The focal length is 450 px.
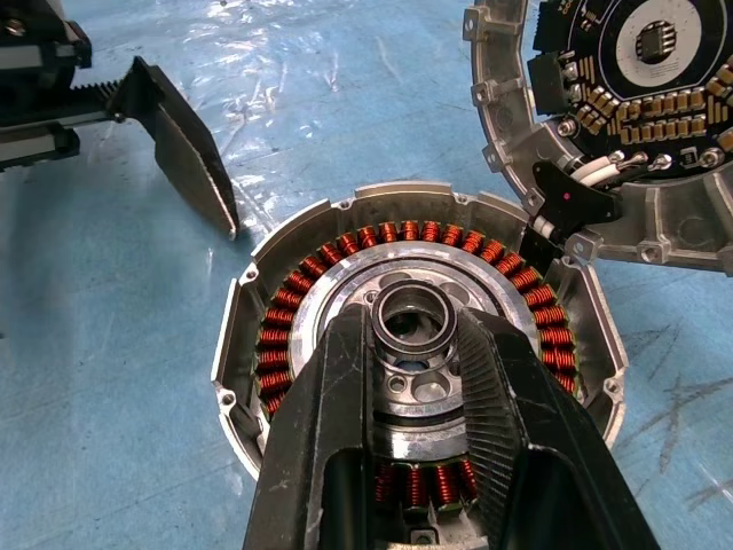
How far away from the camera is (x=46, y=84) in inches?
5.88

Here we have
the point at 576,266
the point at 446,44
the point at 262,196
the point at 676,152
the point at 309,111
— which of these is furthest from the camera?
the point at 446,44

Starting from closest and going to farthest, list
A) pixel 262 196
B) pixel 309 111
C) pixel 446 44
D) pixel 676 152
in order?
pixel 676 152 < pixel 262 196 < pixel 309 111 < pixel 446 44

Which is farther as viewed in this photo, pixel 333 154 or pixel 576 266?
pixel 333 154

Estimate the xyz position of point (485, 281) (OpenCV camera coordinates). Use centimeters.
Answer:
(3.0, 0.1, 11.1)

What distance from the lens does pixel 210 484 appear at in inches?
4.73

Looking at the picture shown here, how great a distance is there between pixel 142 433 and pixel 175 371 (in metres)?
0.02

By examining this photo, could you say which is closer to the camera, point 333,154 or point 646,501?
point 646,501

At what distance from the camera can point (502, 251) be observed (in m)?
0.12

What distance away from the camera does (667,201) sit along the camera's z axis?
0.09 m

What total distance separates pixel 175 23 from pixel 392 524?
0.33 metres

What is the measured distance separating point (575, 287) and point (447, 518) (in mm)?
64

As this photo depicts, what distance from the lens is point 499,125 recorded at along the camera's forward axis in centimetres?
12.0

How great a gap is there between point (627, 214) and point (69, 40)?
166 millimetres

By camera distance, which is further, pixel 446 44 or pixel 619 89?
pixel 446 44

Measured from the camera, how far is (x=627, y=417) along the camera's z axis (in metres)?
0.12

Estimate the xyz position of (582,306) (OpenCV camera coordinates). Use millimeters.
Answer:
(54, 7, 110)

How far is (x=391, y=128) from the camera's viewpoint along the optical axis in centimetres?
21.2

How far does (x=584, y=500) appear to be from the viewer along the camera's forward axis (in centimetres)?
5.6

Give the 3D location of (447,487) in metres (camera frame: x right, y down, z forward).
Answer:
(0.017, 0.041, 0.088)

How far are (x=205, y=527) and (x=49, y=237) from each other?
0.445 ft

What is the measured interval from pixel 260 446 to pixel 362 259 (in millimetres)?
51

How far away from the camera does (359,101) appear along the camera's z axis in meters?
0.23
